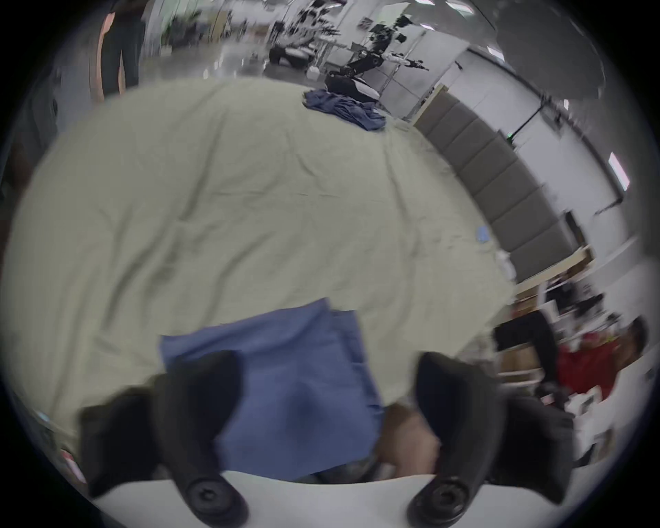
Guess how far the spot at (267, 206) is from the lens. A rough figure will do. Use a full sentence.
Seen from the camera, the spot at (267, 206) lies at a depth of 30 cm.
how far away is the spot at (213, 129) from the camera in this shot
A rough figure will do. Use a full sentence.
The distance between the lens and the spot at (213, 129) is 33 cm.
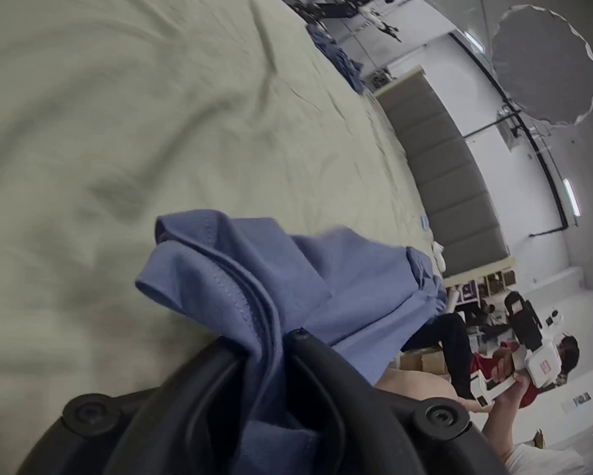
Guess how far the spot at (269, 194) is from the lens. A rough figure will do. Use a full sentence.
Seen from the camera, the spot at (269, 194) lies at a depth of 18 cm.
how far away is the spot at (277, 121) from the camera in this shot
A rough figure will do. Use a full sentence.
The distance between the lens and the spot at (277, 121) is 23 cm.
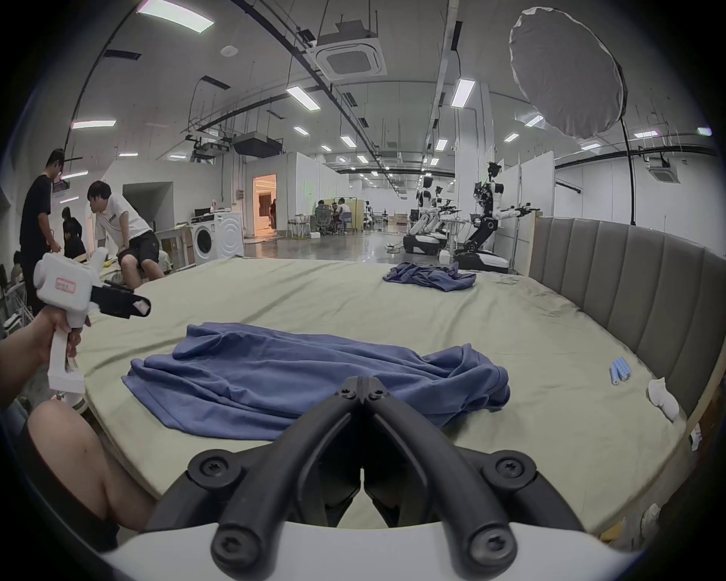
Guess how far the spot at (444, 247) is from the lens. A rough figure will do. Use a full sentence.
Seen from the camera, the spot at (444, 247) lies at a depth of 436 cm.
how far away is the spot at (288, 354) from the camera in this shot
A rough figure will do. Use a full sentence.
The distance between the lens and the spot at (288, 354) is 32 cm.
